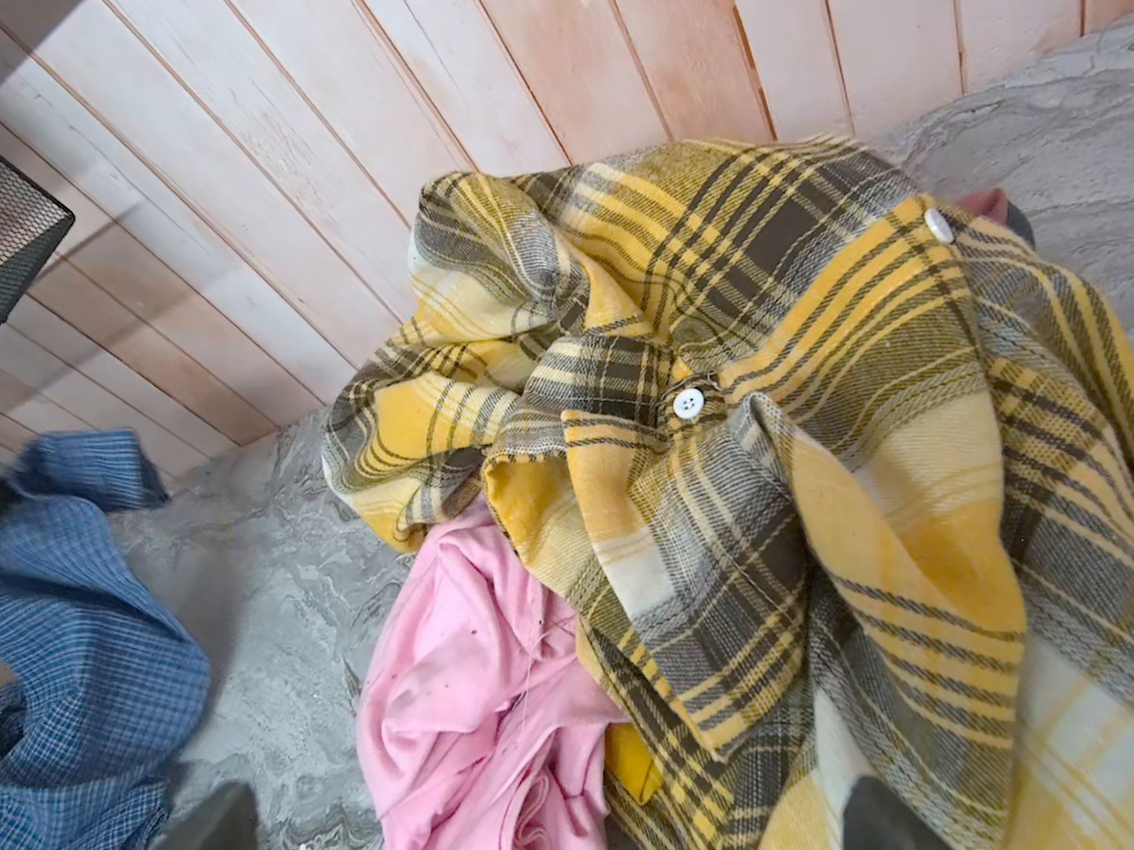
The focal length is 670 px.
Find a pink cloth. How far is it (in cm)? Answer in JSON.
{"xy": [489, 715], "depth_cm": 30.6}
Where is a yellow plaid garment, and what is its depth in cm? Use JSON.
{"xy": [901, 565], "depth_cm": 18.1}
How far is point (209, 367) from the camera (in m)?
0.672
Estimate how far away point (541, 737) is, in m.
0.285
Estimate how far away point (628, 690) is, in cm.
25.0
